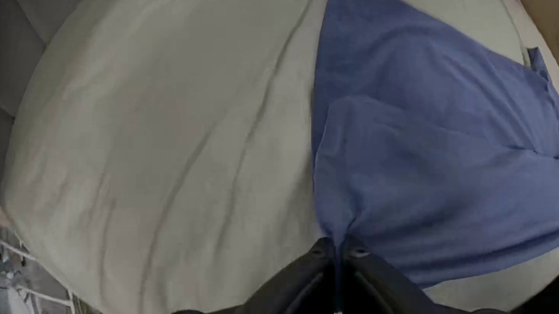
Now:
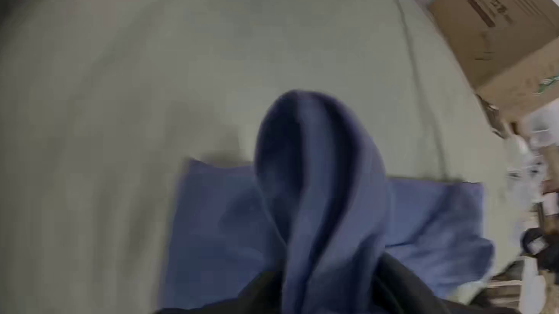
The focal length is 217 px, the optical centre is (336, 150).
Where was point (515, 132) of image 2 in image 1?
out of view
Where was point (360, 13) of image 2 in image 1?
[476, 4]
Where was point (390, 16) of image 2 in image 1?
[495, 6]
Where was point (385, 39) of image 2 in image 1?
[500, 29]
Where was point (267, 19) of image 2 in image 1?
[422, 8]
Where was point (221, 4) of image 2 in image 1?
out of view
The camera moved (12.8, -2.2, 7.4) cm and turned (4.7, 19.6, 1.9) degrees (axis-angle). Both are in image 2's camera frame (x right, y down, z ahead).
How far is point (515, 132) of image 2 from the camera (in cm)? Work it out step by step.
Match in image 1: out of view, so can't triangulate
Estimated depth ≈ 93.4 cm
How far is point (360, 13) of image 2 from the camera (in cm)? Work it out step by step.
Match in image 1: (476, 4)
Lens distortion: too large to triangulate
Estimated depth ≈ 43.7 cm
